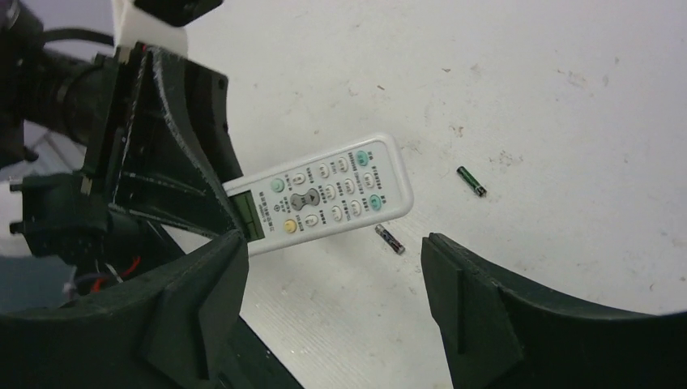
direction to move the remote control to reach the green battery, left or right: right
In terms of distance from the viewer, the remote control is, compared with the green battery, closer.
